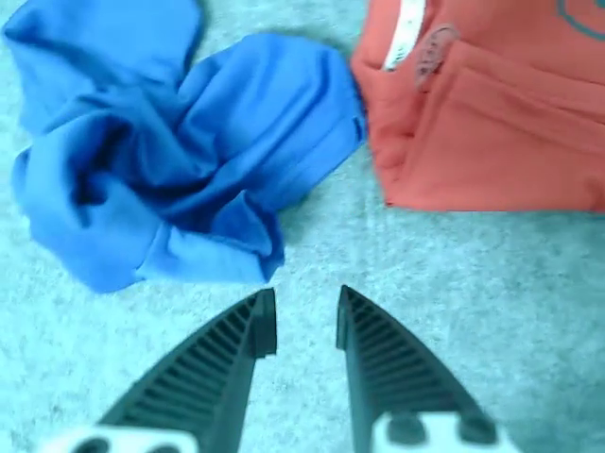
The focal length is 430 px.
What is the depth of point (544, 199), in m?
0.222
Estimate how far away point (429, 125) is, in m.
0.218
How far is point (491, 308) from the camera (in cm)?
25.0
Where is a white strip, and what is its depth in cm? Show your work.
Location: (410, 19)
Edge pixels: (394, 32), (417, 38)
Span in pixels = √((417 − 394)² + (38 − 32)²) = 24 px
True span ≈ 1.2 cm
Depth = focal length × true span ÷ span in pixels = 430 × 1.2 ÷ 24 = 21.5 cm
